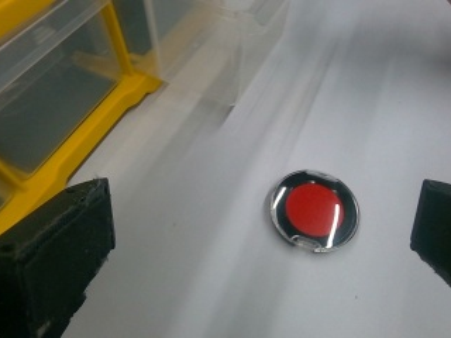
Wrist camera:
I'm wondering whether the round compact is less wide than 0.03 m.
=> No.
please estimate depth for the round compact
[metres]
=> 0.212
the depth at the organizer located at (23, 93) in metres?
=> 0.178
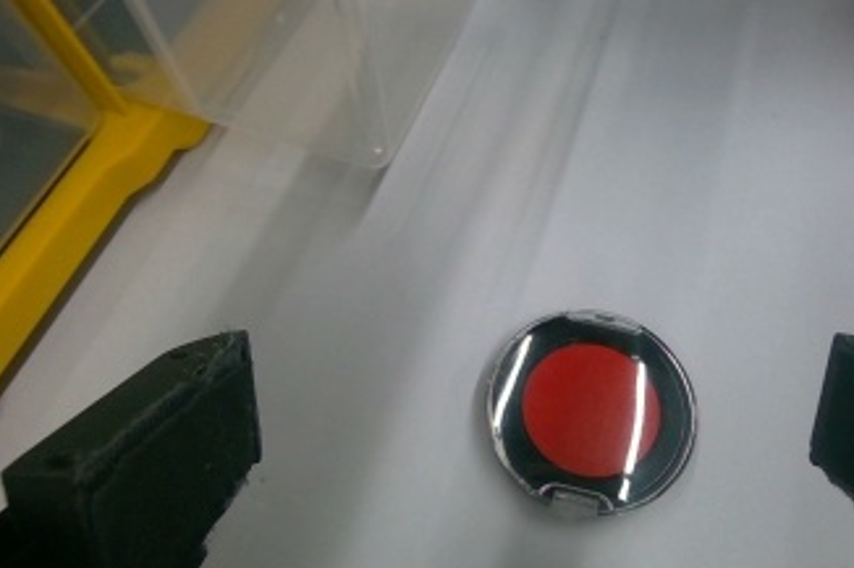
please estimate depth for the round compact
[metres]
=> 0.171
